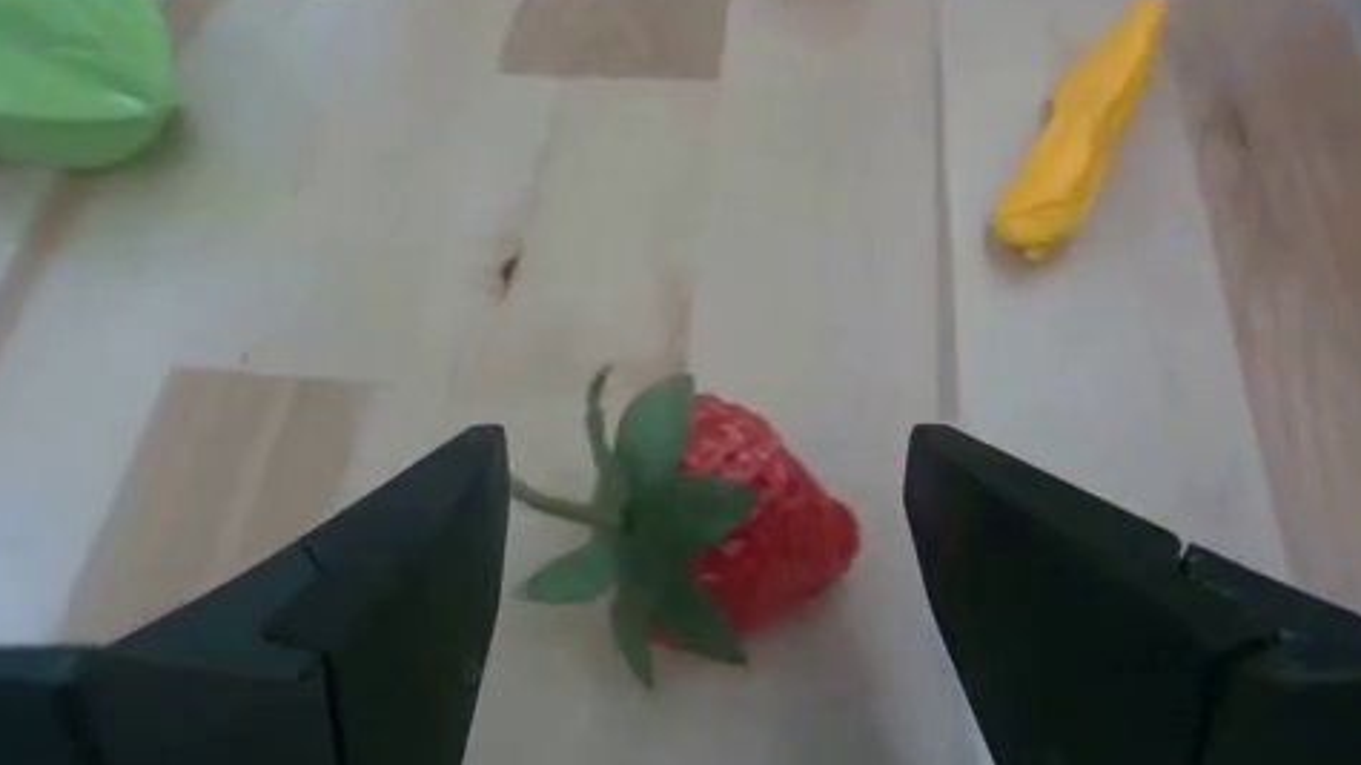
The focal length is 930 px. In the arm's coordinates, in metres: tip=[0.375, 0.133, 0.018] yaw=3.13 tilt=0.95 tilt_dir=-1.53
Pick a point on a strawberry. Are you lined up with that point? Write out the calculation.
Strawberry: at (703, 531)
Where the gripper would land if lowered vertically: (709, 476)
Gap right in the image ≈ -0.001 m
Gap up in the image ≈ -0.006 m
Image right, in the arm's axes = (cos(yaw), sin(yaw)) = (cos(3.13), sin(3.13)) = (-1.000, 0.012)
Image up, in the arm's axes = (-sin(yaw), cos(yaw)) = (-0.012, -1.000)
Move = gap right * image right + gap up * image up = -0.001 * (-1.000, 0.012) + (-0.006) * (-0.012, -1.000) = (0.001, 0.006) m
New position = tip + move = (0.375, 0.133) + (0.001, 0.006) = (0.376, 0.139) m
Distance to move = sqrt(0.001^2 + 0.006^2) = 0.006 m
Lined up (within 0.02 m)? 0.006 < 0.02, so yes
